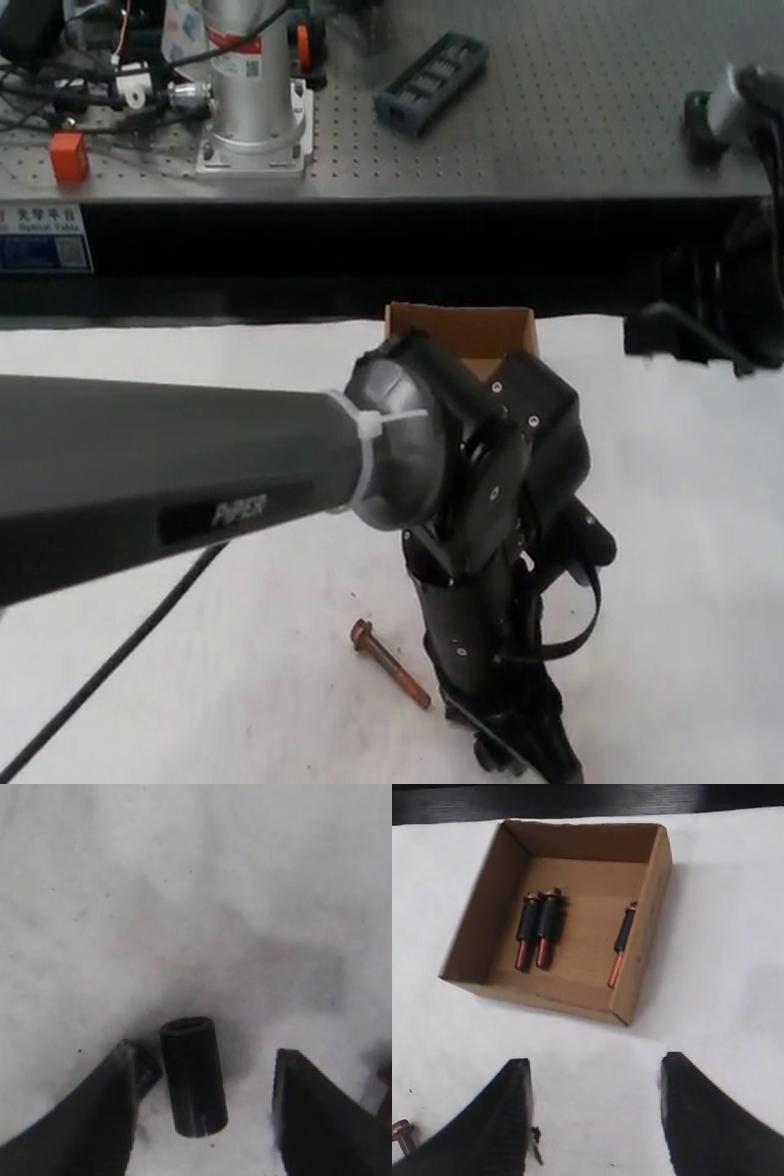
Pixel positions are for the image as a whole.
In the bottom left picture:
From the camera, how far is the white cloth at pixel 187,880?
The camera is 13.9 cm from the white cloth at pixel 187,880.
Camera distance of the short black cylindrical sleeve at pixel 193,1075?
The depth is 13.2 cm.
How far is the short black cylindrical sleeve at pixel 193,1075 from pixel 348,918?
Just about 7.8 cm.
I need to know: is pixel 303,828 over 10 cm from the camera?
yep
